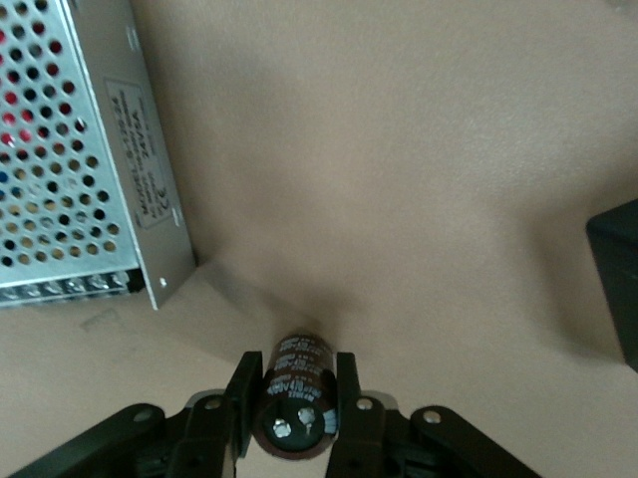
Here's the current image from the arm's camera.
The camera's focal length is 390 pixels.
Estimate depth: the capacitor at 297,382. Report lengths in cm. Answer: Approx. 13.2 cm.
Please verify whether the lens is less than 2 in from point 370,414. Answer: No.
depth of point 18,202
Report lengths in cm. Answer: Approx. 11.5 cm.
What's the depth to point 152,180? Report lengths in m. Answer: Approx. 0.131 m.
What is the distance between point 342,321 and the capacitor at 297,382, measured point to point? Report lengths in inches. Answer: Approx. 1.6 in.
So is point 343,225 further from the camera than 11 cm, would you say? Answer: Yes.
